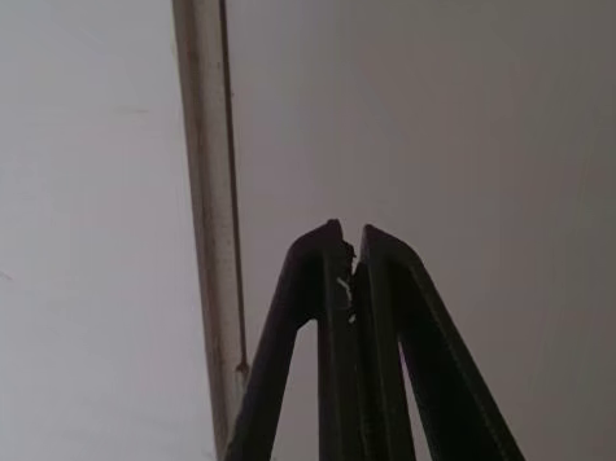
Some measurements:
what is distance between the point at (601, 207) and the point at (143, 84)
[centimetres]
39.6 centimetres
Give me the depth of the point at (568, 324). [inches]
31.9 inches
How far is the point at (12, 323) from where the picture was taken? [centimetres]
89.7 centimetres
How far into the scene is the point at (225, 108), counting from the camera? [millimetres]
735 millimetres
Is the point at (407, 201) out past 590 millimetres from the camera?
yes
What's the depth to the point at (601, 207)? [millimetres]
732 millimetres
